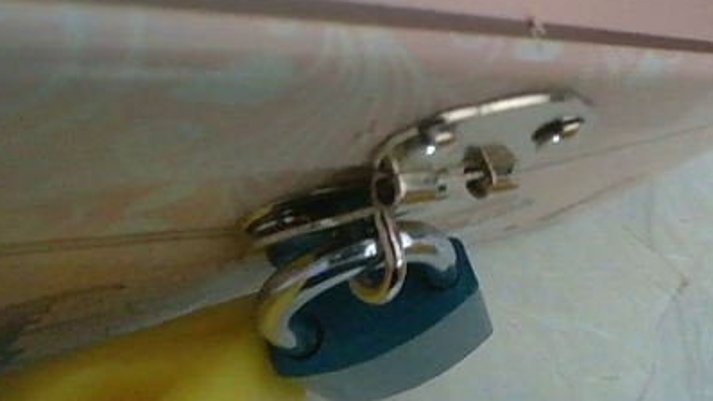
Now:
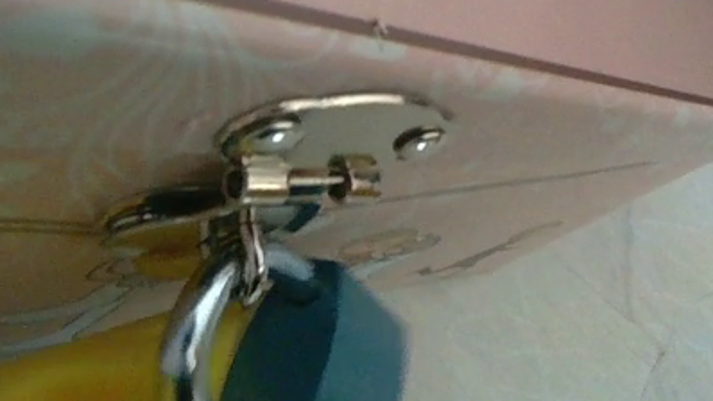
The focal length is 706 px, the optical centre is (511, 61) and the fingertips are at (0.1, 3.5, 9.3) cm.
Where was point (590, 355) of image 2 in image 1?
[603, 280]
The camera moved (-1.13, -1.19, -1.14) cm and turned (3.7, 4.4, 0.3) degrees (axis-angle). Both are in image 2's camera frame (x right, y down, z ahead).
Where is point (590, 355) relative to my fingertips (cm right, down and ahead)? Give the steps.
Match in image 1: (603, 280)
Lens distortion: small
Without the rotation = (603, 280) rotated by (-3.7, -4.4, -0.3) degrees = (551, 329)
Disparity in x = 551 − 590 = -39 px
Pixels from centre = 551 − 511 = 40 px
Depth = (focal length × move right − pixels from centre × move ahead) / disparity = (706 × (-1.13) − 40 × (-1.14)) / (-39) = (-797.78 − (-45.6)) / (-39) = -752.18 / (-39) = 19.3 cm
Right of the camera = (x − centre x) × depth / focal length = (590 − 511) × 19.3 / 706 = 2.2 cm
Down from the camera = (y − centre y) × depth / focal length = (355 − 61) × 19.3 / 706 = 8.0 cm
Offset = (right, down, depth) − fingertips = (2.2, 8.0, 19.3) − (0.1, 3.5, 9.3) = (2.1, 4.5, 10.0) cm
Between the fingers? no
